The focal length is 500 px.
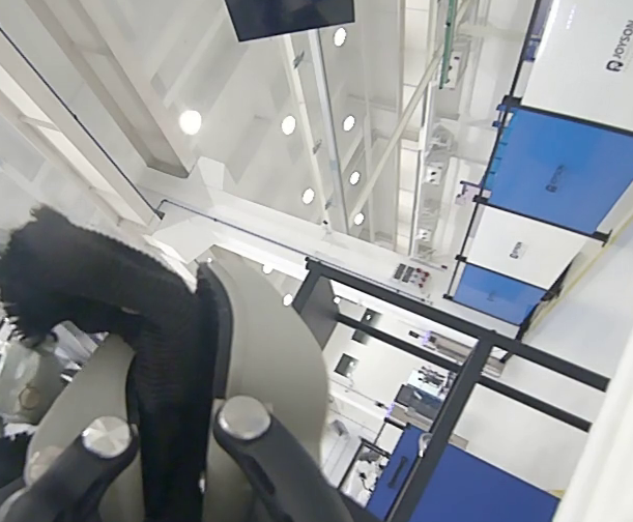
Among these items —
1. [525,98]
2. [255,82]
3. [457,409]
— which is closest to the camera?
[457,409]

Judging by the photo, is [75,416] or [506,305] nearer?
[75,416]

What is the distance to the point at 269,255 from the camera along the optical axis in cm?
496.6

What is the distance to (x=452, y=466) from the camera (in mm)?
2046

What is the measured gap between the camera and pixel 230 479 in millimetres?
90

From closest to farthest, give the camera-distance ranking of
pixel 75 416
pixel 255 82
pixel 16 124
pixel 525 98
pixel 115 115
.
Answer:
pixel 75 416, pixel 16 124, pixel 525 98, pixel 115 115, pixel 255 82

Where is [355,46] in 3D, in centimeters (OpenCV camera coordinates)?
(38.9, -246.8, 617.6)

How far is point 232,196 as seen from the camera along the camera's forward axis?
4.972 meters

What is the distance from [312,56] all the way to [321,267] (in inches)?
178.62

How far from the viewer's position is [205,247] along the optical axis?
4.903 metres

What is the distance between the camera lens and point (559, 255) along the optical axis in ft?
16.314

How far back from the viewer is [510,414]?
4.278 meters

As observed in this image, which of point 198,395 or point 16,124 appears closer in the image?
point 198,395

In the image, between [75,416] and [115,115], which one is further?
[115,115]

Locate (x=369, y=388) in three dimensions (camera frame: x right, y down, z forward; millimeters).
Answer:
(530, 1436, 5684)

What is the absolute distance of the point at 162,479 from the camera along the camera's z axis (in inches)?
3.82

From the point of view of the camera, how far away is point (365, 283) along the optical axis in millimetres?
1004

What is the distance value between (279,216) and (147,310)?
16.265 feet

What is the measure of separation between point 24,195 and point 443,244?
479.0 cm

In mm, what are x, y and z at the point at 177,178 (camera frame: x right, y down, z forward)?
(-1436, -831, 4919)

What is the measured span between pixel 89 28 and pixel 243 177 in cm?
262.6

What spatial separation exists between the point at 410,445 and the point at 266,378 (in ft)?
6.899

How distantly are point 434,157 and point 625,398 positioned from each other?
20.946 ft
